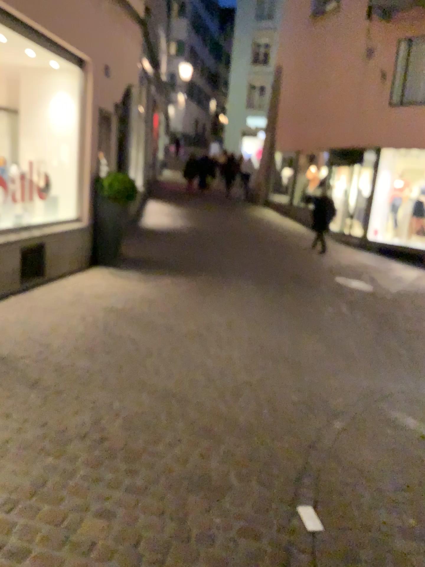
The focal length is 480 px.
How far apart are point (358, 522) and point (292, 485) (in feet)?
1.21

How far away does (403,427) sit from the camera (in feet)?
11.5

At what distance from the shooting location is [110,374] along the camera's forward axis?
11.2 ft

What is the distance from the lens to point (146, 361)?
12.6 ft

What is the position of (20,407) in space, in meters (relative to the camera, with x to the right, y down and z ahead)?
(-1.09, 0.74, 2.69)

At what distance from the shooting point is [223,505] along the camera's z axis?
2150 mm

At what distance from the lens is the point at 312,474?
2570mm

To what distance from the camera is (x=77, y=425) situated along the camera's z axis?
2.61 m

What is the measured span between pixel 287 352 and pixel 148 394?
2.07 metres

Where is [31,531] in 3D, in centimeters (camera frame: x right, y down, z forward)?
(-68, 96, 179)

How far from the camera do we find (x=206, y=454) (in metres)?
2.56

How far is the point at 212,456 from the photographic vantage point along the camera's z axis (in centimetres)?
255

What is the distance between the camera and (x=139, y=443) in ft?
8.37

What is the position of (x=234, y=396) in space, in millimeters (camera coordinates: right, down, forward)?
(168, 872, 3479)

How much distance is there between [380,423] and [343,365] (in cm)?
139

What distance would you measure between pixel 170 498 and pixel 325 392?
7.26 ft

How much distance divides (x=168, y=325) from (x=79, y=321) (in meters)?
0.92
